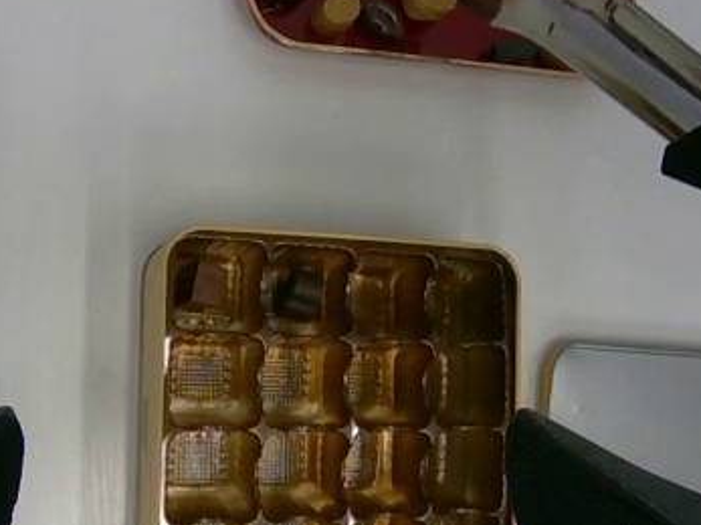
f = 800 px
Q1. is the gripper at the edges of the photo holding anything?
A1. no, nothing visible between its fingers

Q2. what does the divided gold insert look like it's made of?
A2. it looks like thin, shiny molded plastic.

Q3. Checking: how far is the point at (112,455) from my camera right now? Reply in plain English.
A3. From the lens, the point at (112,455) is about 37.3 cm away.

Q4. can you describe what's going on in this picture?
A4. a gold tray divided into square compartments sits on a pale surface, with dark brown pieces that look like chocolates in two of its top compartments and the others in view looking empty. above it is part of a red container with a gold rim holding some tan and dark pieces, and a shiny metallic arm-like object reaches in from the top right. part of a flat grey piece with a gold-coloured edge is at the right, and black gripper parts show at the left and right edges.

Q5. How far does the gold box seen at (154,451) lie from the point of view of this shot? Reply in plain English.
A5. The distance between the lens and the gold box seen at (154,451) is 34.0 cm.

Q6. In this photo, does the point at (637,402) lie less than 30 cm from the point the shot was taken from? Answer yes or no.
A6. no

